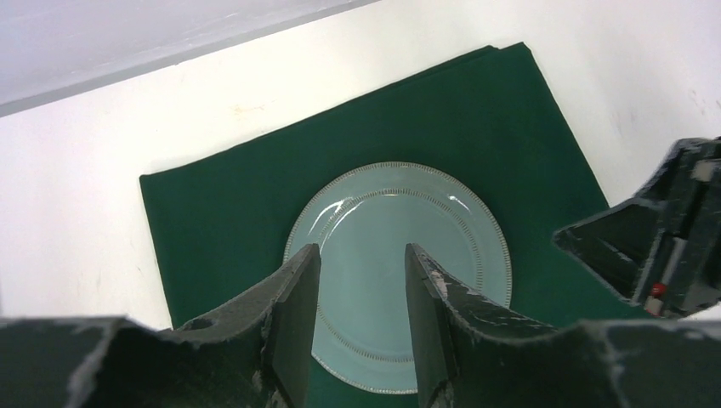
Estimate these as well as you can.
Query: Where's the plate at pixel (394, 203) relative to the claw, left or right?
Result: It's right for the plate at pixel (394, 203).
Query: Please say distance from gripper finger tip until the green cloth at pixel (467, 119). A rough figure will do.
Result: My estimate: 30 centimetres.
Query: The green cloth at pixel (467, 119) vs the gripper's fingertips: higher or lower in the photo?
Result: The green cloth at pixel (467, 119) is higher in the photo.
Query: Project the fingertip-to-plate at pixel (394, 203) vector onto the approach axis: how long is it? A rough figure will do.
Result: That'd be 16 centimetres.
